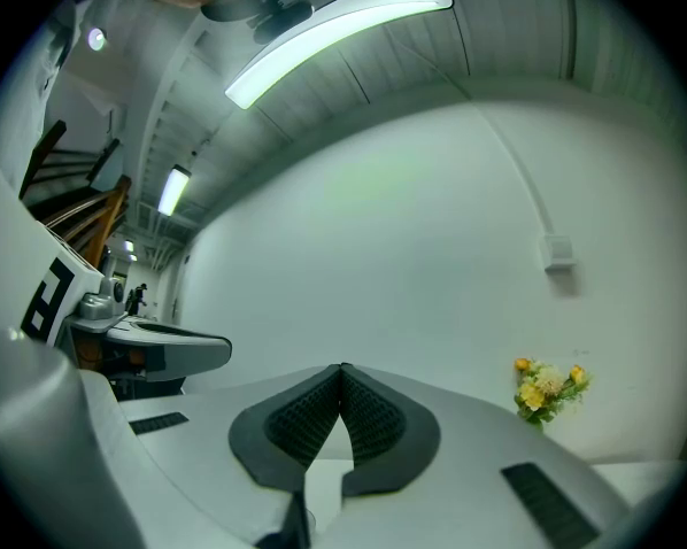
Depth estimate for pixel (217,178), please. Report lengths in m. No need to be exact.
About 1.56 metres.
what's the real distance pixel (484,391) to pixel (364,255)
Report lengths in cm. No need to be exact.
About 53 centimetres.
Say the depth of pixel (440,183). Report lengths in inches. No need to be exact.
About 21 inches.
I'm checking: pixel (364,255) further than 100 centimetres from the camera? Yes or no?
No.
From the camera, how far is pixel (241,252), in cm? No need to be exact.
About 108 centimetres.
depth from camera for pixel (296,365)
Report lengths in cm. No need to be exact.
About 61 centimetres.
